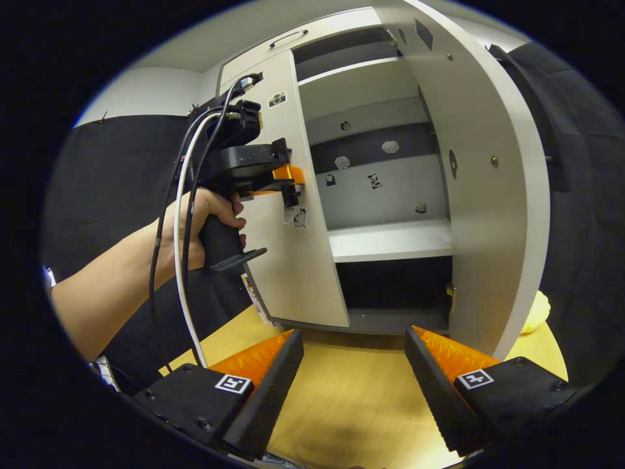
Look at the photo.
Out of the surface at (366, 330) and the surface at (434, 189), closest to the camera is the surface at (366, 330).
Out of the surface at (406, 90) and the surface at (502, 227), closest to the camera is the surface at (502, 227).
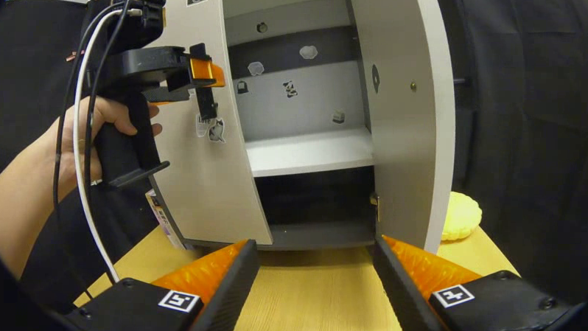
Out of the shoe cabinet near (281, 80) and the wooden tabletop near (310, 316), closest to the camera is the wooden tabletop.
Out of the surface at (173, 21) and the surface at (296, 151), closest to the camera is the surface at (173, 21).
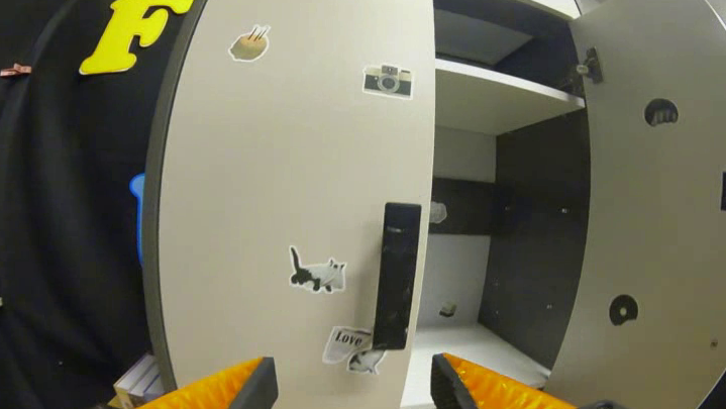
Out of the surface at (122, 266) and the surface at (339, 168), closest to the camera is the surface at (339, 168).
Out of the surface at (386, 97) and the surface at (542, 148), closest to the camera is the surface at (386, 97).
